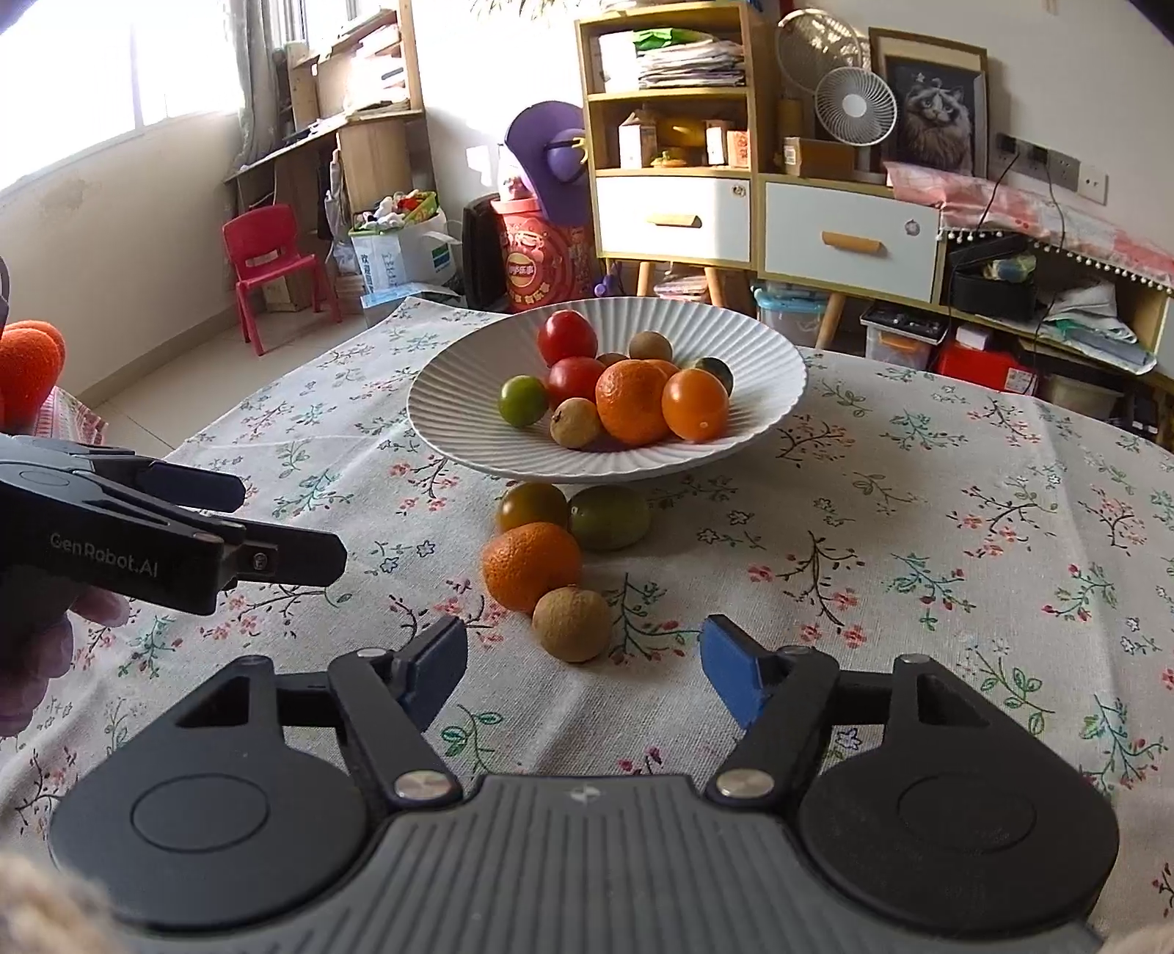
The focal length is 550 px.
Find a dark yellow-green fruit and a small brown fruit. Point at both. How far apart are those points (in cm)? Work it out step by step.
Dark yellow-green fruit: at (533, 507), depth ≈ 22.5 cm
Small brown fruit: at (573, 624), depth ≈ 17.6 cm
Offset in the image plane ≈ 4.1 cm
Depth offset = 22.5 - 17.6 = 4.9 cm
Total distance = √(offset in the image plane² + depth offset²) = √(4.1² + 4.9²) = 6.4 cm
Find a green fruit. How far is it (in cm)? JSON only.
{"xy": [610, 518], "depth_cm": 21.9}
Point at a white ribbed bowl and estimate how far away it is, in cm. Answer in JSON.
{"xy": [456, 412], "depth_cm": 28.0}
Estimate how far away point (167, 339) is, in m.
1.785
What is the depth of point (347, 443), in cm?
32.4
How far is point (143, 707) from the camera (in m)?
0.170
